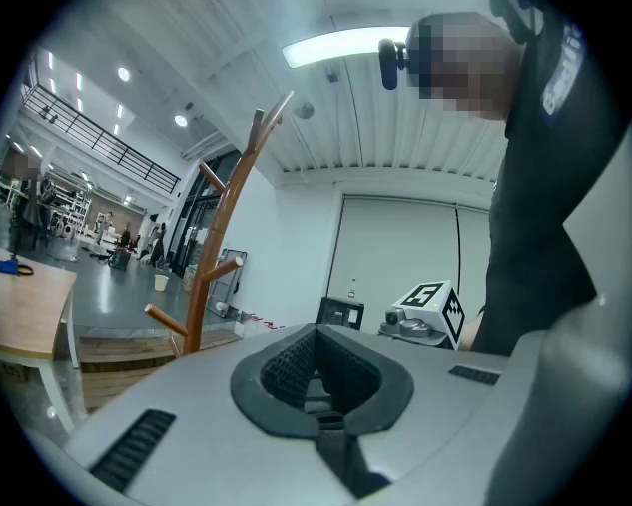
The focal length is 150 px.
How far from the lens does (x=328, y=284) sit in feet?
6.846

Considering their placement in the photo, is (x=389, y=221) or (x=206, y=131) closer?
(x=389, y=221)

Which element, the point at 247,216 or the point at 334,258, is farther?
the point at 247,216

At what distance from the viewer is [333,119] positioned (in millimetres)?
1391

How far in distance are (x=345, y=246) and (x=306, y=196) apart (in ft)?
3.418

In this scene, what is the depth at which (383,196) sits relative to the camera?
2125 mm

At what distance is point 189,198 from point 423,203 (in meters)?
5.709

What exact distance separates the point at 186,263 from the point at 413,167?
5.063 m

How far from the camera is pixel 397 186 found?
183.7cm

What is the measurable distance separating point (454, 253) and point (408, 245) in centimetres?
67.7

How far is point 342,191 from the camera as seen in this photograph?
7.339 ft

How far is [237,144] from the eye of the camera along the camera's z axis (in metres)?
1.650

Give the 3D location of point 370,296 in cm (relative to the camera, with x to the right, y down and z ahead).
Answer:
(72.1, 57.3, 187.6)

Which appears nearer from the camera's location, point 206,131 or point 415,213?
point 415,213

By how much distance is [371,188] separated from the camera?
2032 mm

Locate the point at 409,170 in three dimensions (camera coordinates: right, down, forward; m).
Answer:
(1.329, -1.169, 1.777)

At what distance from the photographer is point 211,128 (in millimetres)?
3070

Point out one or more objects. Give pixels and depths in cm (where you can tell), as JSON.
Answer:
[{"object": "dark strap", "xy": [345, 461]}, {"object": "tall pole", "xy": [210, 249], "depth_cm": 24.7}]
